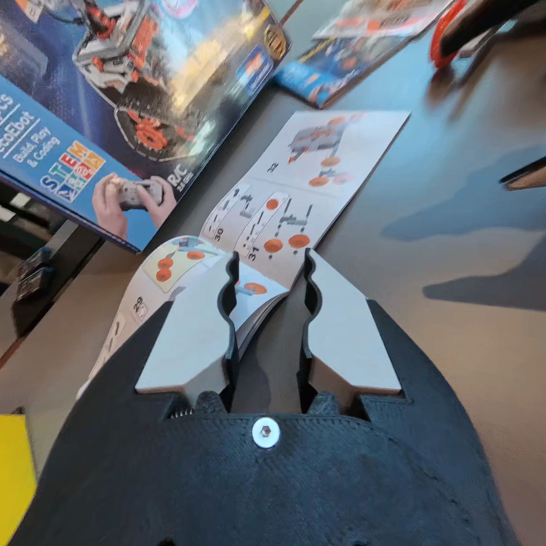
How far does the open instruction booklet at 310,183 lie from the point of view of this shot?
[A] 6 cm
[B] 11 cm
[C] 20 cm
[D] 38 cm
C
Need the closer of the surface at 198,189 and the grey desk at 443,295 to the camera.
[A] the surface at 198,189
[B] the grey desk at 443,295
B
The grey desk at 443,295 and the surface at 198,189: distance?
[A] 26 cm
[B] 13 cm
A
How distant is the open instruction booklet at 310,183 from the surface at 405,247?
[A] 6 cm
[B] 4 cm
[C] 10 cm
C
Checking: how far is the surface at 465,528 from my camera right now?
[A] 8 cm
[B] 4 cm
B
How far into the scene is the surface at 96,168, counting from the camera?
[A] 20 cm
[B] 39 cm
A
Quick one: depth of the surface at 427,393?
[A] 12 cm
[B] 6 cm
B
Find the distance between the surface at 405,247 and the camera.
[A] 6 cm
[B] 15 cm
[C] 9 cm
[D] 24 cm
B
